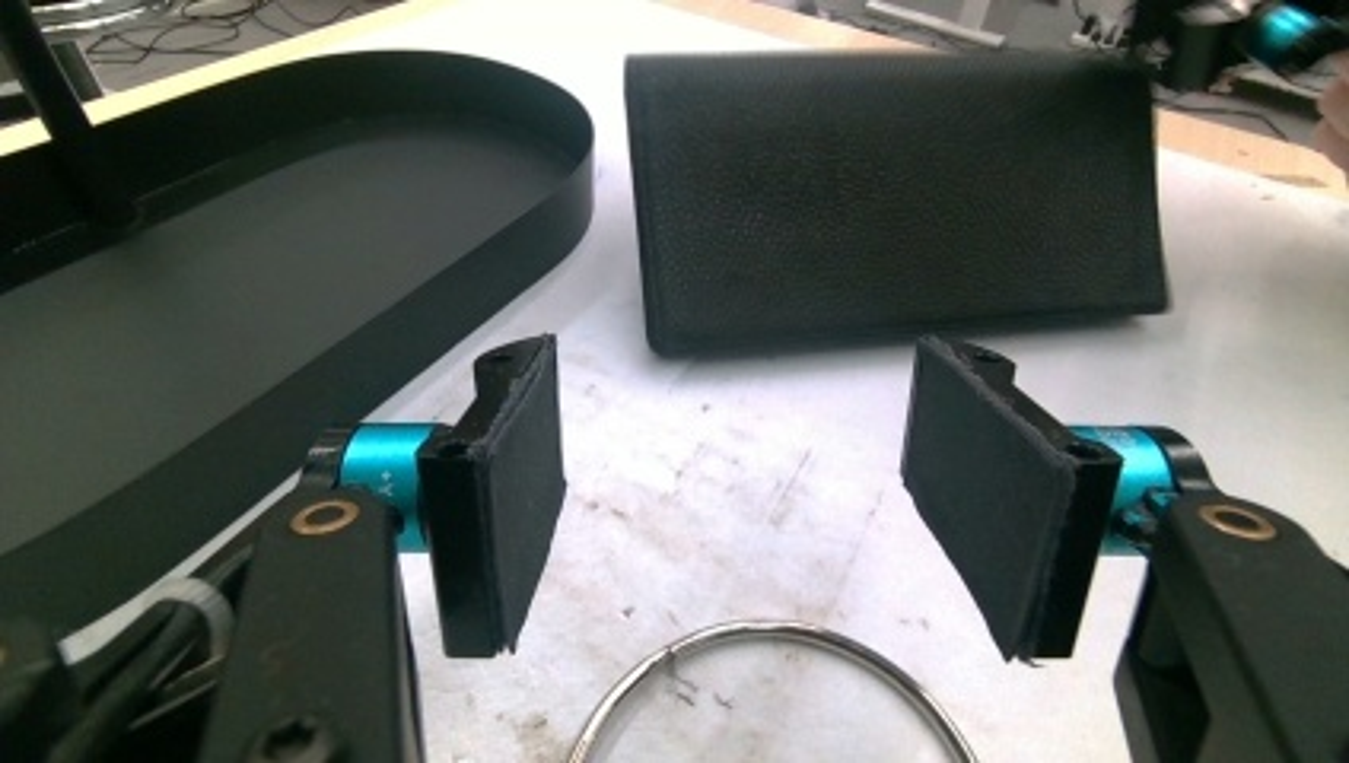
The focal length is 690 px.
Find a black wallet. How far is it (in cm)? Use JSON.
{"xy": [886, 195], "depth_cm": 22.4}
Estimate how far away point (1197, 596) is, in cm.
6.1
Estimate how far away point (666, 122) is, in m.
0.213
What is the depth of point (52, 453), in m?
0.183
